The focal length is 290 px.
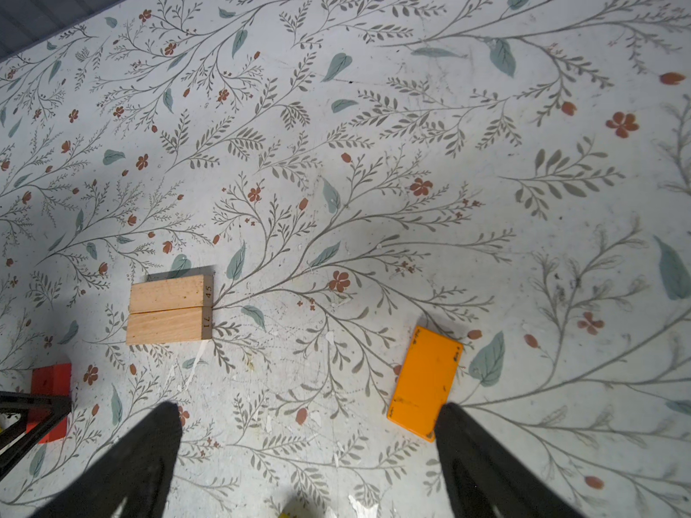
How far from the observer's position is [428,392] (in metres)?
0.186

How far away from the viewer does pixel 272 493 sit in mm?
200

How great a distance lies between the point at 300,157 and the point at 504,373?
20.9 centimetres

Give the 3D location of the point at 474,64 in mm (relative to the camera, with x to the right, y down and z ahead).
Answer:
(99, -142, 239)

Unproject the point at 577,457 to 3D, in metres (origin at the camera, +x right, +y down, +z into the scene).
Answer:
(0.127, 0.103, 0.182)

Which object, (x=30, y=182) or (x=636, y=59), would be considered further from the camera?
(x=30, y=182)

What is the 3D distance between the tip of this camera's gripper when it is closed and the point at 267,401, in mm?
137

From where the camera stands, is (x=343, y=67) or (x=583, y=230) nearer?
(x=583, y=230)

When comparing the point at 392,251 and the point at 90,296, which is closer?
the point at 392,251

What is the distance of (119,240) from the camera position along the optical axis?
0.868 feet

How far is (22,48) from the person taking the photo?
0.396m

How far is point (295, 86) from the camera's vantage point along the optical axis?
26.4 cm

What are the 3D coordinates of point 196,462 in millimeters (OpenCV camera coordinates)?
(-115, 145, 212)

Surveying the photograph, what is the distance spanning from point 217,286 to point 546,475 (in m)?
0.246

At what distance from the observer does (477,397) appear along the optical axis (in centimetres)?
19.5

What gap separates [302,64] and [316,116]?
0.057 meters

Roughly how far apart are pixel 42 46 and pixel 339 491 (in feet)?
2.039

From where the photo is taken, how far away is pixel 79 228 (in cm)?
27.7

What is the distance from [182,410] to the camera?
0.725ft

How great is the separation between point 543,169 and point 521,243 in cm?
5.1

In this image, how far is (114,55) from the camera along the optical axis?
1.052ft

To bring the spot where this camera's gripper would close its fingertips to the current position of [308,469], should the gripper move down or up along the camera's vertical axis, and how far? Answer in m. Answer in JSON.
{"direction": "down", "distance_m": 0.086}

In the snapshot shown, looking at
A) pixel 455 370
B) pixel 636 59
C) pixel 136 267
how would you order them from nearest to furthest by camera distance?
1. pixel 455 370
2. pixel 636 59
3. pixel 136 267

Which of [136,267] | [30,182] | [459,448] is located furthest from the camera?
[30,182]

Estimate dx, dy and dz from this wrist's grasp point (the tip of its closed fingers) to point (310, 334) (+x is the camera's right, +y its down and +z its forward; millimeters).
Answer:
(-14, 4, 123)

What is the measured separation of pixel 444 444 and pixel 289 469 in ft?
0.494

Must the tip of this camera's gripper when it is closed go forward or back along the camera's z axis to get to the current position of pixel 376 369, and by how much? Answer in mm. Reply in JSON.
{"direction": "forward", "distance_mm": 112}
